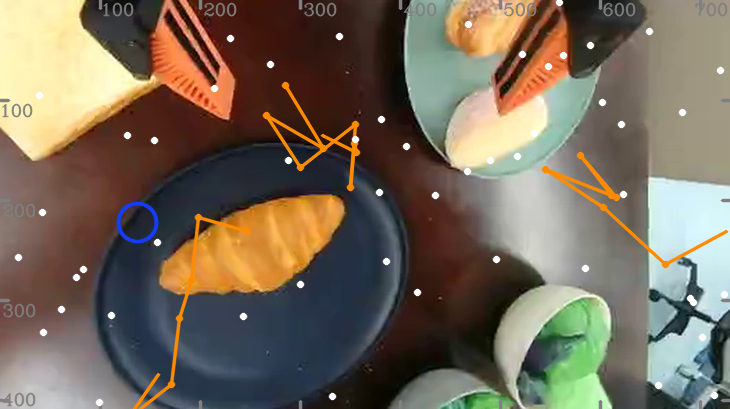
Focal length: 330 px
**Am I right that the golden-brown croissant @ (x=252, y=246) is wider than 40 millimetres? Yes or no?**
Yes.

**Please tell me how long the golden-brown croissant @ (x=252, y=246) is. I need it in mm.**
134

